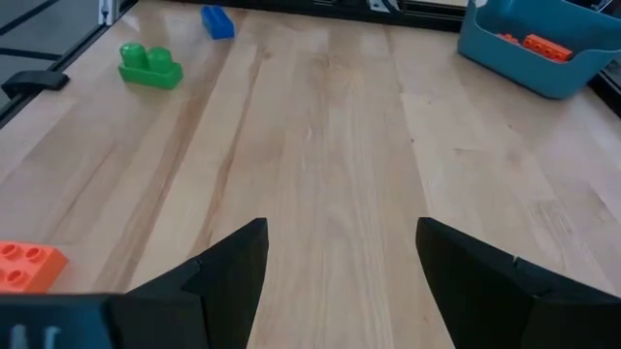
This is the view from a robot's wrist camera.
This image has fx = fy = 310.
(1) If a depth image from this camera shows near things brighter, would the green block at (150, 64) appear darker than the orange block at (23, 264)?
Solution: yes
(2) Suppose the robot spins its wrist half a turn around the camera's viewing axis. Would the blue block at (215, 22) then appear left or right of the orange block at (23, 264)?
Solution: left
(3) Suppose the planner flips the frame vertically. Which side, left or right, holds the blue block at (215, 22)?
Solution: left
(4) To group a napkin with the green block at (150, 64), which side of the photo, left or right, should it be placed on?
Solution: left
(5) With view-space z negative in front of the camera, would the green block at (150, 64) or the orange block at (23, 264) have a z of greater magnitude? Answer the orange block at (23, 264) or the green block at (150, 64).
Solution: the green block
